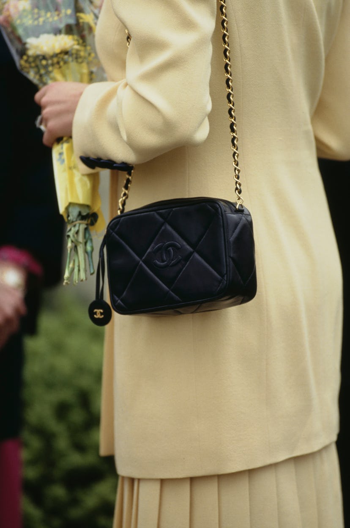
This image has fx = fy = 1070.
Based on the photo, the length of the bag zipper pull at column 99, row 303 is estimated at 12 cm.
